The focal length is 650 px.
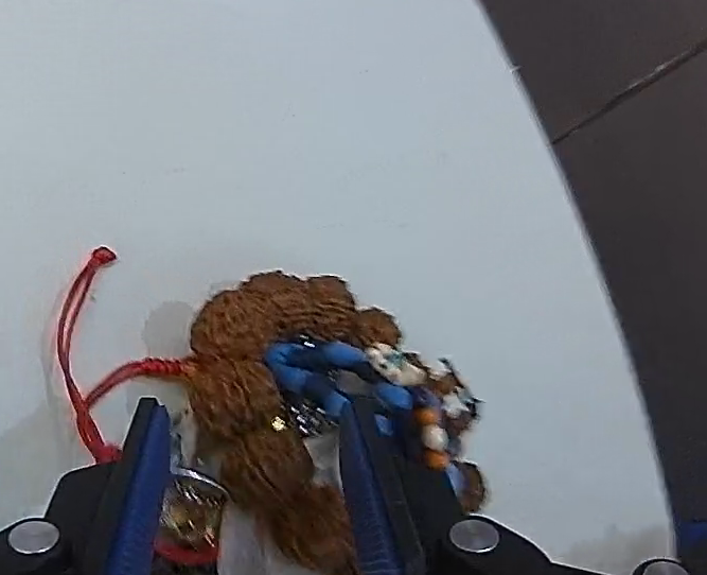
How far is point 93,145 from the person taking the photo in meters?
0.147

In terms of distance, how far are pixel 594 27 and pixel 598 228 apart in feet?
0.693

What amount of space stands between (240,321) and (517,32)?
0.663 meters

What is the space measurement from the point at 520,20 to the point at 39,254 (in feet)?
2.223

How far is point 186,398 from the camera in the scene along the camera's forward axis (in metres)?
0.143

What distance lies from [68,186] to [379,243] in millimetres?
90

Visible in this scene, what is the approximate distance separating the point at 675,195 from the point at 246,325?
1.890 ft

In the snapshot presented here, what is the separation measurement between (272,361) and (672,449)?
0.626m

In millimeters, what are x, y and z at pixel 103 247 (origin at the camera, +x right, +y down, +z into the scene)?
(-57, -9, 141)

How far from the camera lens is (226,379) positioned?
0.422 ft

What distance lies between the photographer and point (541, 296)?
0.228 meters

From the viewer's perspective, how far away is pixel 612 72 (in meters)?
0.614

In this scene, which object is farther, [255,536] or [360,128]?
[360,128]

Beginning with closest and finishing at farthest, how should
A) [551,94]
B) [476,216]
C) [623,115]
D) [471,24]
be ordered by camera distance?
[476,216]
[471,24]
[623,115]
[551,94]

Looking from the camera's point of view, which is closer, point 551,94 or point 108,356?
point 108,356

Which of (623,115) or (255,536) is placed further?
(623,115)

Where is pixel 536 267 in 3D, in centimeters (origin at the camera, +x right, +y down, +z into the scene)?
(6.7, -0.7, 23.1)

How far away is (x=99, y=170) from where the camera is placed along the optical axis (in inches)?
5.77

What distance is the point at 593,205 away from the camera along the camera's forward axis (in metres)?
0.662

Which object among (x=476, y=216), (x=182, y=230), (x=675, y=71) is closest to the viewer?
(x=182, y=230)

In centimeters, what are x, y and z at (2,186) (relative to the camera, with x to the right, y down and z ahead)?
(-7.9, -2.3, 13.1)

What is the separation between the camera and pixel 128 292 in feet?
0.467

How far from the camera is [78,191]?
14.2 centimetres
